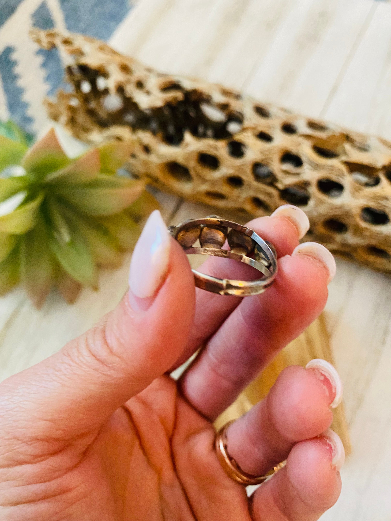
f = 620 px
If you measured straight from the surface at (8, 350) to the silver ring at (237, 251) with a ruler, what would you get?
6.5 cm
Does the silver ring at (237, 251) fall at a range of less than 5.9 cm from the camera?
nope
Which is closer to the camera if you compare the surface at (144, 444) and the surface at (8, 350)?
the surface at (144, 444)
